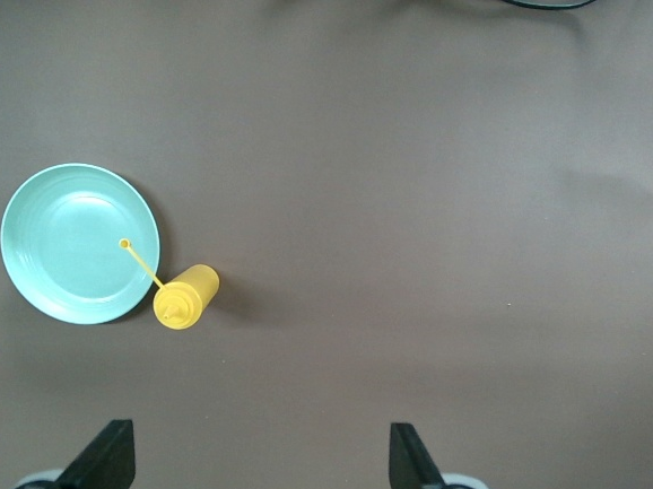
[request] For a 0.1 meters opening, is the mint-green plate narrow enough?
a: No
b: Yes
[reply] a
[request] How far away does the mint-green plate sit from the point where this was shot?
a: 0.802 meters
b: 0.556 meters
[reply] b
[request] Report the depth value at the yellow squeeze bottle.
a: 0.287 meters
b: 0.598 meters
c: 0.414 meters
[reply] c
